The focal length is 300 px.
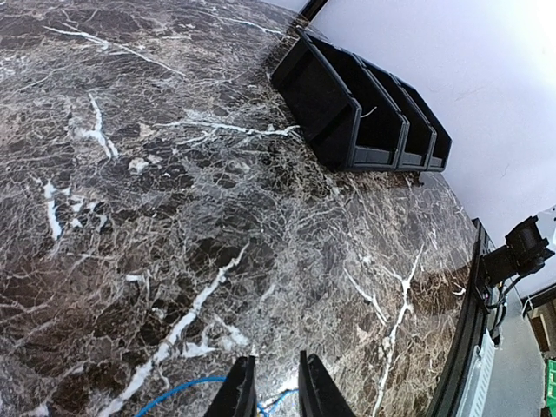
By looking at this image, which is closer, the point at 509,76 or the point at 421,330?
the point at 421,330

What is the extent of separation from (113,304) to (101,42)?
0.255 metres

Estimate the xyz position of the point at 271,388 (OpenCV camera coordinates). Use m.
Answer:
(0.000, 0.114, 0.167)

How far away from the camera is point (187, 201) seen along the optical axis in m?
0.206

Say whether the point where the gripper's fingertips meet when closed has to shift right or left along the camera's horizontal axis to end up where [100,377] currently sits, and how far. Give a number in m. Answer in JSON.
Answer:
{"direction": "left", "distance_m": 0.091}

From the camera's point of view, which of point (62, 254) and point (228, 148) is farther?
point (228, 148)

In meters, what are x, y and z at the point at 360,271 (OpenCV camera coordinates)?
(0.085, 0.058, 0.271)

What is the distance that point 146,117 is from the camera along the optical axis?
8.76 inches

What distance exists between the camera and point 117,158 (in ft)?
0.624

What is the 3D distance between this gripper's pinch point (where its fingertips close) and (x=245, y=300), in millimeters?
102

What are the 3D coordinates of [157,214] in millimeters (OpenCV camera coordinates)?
(-75, 3, 188)

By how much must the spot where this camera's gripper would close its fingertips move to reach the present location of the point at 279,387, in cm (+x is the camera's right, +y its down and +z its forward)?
(0.3, 6.2, 7.8)

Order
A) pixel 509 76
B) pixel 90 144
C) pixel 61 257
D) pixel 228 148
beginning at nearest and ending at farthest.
pixel 61 257 → pixel 90 144 → pixel 228 148 → pixel 509 76

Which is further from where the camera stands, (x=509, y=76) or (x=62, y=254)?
(x=509, y=76)

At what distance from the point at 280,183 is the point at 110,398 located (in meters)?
0.215

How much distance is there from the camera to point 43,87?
0.582 feet

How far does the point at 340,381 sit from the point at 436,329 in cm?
17.5

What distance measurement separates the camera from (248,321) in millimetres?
185

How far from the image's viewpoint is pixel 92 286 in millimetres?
142

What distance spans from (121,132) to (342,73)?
1.056 ft

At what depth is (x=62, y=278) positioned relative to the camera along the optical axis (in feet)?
0.437

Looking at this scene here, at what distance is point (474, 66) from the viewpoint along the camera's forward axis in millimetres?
525

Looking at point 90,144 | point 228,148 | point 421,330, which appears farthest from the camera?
point 421,330

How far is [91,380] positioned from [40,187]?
0.118m

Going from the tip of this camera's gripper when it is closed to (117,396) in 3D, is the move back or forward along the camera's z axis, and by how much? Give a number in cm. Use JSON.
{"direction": "forward", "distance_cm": 2.7}

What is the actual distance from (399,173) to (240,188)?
1.016 ft

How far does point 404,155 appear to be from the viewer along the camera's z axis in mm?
377
